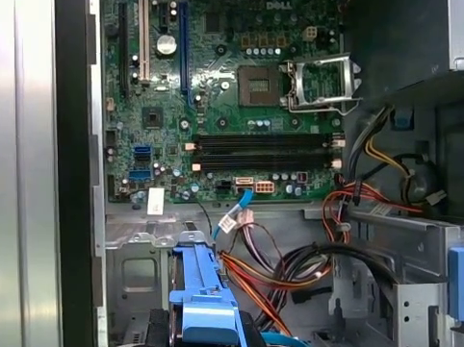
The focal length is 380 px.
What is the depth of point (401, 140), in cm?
40.6
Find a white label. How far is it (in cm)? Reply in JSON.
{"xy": [156, 192], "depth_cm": 33.5}
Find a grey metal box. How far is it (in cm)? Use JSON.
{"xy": [415, 22], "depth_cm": 28.6}
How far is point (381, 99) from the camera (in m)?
0.349
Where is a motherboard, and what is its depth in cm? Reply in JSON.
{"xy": [201, 125], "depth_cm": 39.1}
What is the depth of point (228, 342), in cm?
11.9
